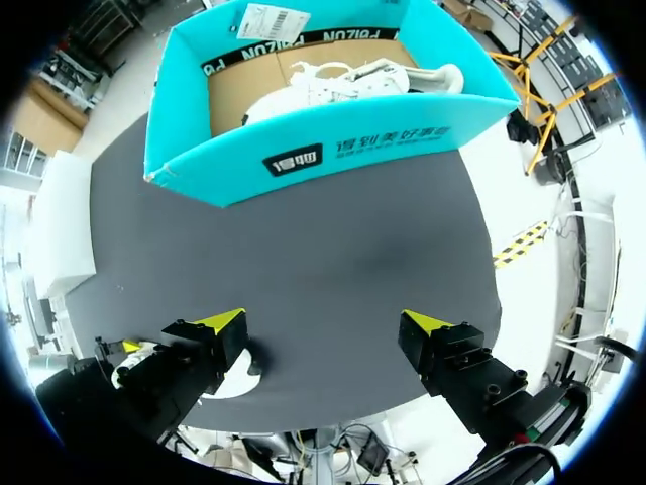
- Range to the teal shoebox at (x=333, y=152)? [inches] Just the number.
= 8.2
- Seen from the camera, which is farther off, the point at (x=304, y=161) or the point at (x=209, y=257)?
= point at (x=209, y=257)
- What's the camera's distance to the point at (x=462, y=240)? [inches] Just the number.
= 11.1
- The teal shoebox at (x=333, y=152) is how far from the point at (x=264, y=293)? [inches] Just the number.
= 7.9
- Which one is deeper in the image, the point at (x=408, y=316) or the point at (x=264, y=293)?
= point at (x=264, y=293)
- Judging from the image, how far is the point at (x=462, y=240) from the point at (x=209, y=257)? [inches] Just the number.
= 15.1
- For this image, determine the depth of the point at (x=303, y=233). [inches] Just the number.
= 11.1
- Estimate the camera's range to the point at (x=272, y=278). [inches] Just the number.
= 11.0
